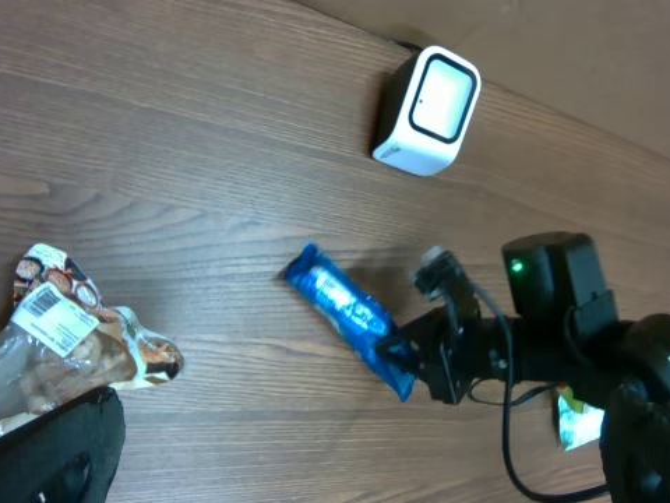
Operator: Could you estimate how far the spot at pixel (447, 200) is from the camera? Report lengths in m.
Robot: 0.590
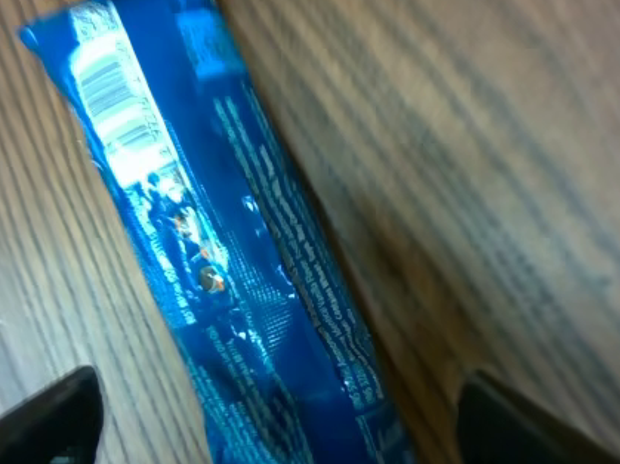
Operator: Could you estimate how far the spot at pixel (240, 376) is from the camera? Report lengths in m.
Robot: 0.114
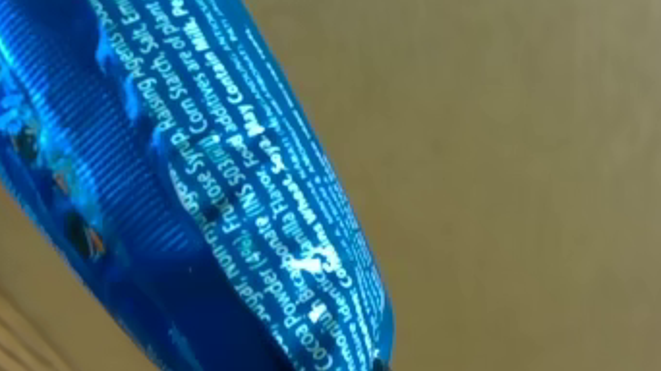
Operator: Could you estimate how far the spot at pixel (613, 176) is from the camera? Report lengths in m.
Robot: 0.278
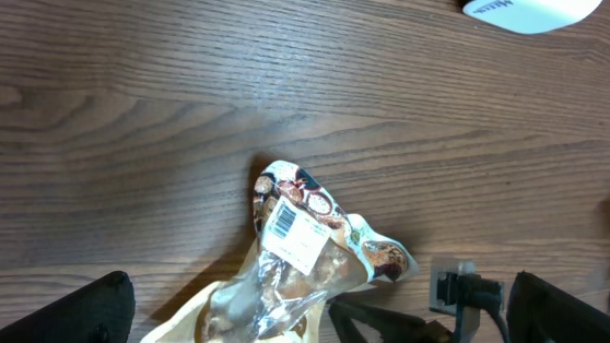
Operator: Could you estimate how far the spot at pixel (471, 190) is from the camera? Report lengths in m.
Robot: 0.352
